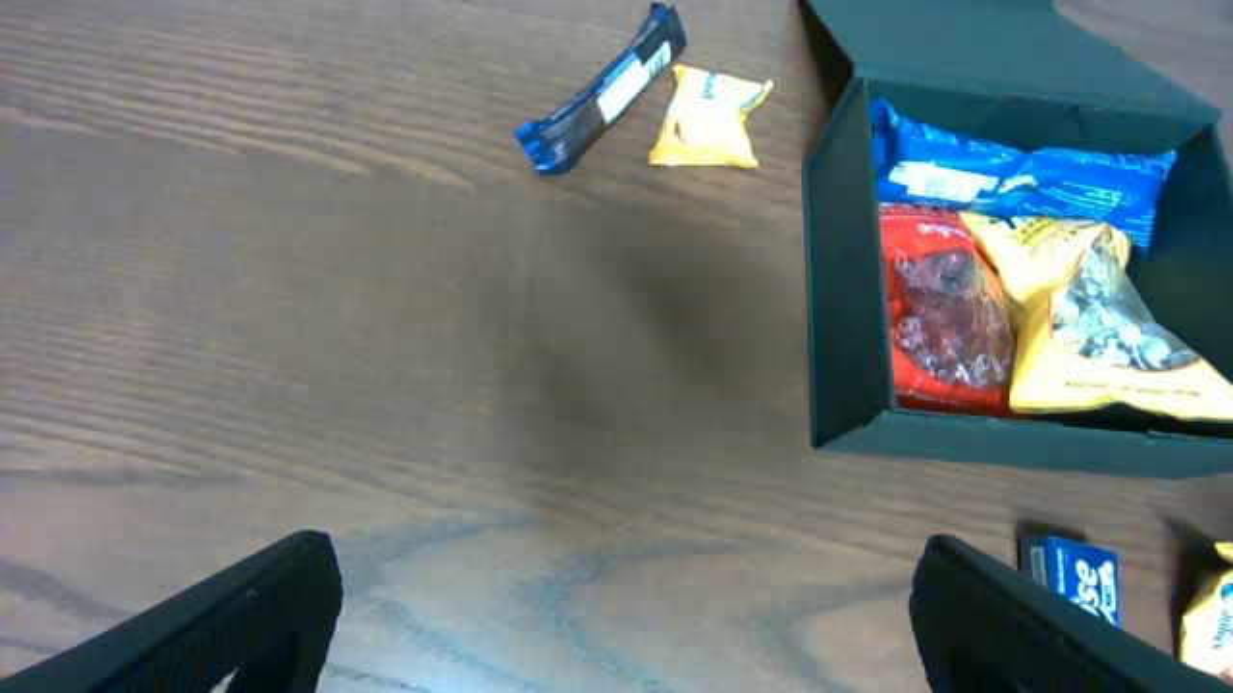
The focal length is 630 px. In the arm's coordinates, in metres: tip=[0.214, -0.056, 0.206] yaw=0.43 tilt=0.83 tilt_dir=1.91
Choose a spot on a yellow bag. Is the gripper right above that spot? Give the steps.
Yellow bag: at (704, 137)
Going straight down, the gripper lands at: (569, 580)
Error right in the picture: about 0.067 m
Error up in the picture: about 0.243 m
Picture right, in the arm's axes = (cos(yaw), sin(yaw)) = (cos(0.43), sin(0.43)) = (0.909, 0.417)
Picture up, in the arm's axes = (-sin(yaw), cos(yaw)) = (-0.417, 0.909)
Move = error right * picture right + error up * picture up = 0.067 * (0.909, 0.417) + 0.243 * (-0.417, 0.909) = (-0.040, 0.249) m
New position = tip + move = (0.214, -0.056) + (-0.040, 0.249) = (0.174, 0.193) m
Length of the move = sqrt((-0.040)^2 + 0.249^2) = 0.252 m
Lined up (within 0.02 m)? 0.252 >= 0.02, so no
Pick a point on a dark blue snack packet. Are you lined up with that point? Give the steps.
Dark blue snack packet: at (553, 137)
Going straight down, the gripper lands at: (569, 580)
Error right in the picture: about -0.020 m
Error up in the picture: about 0.236 m
Picture right, in the arm's axes = (cos(yaw), sin(yaw)) = (cos(0.43), sin(0.43)) = (0.909, 0.417)
Picture up, in the arm's axes = (-sin(yaw), cos(yaw)) = (-0.417, 0.909)
Move = error right * picture right + error up * picture up = -0.020 * (0.909, 0.417) + 0.236 * (-0.417, 0.909) = (-0.117, 0.206) m
New position = tip + move = (0.214, -0.056) + (-0.117, 0.206) = (0.097, 0.150) m
Length of the move = sqrt((-0.117)^2 + 0.206^2) = 0.237 m
Lined up (within 0.02 m)? 0.237 >= 0.02, so no
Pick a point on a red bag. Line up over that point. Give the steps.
Red bag: at (952, 339)
Going straight down, the gripper lands at: (569, 580)
Error right in the picture: about 0.186 m
Error up in the picture: about 0.116 m
Picture right, in the arm's axes = (cos(yaw), sin(yaw)) = (cos(0.43), sin(0.43)) = (0.909, 0.417)
Picture up, in the arm's axes = (-sin(yaw), cos(yaw)) = (-0.417, 0.909)
Move = error right * picture right + error up * picture up = 0.186 * (0.909, 0.417) + 0.116 * (-0.417, 0.909) = (0.121, 0.183) m
New position = tip + move = (0.214, -0.056) + (0.121, 0.183) = (0.335, 0.127) m
Length of the move = sqrt(0.121^2 + 0.183^2) = 0.219 m
Lined up before moving (within 0.02 m)? 0.219 >= 0.02, so no
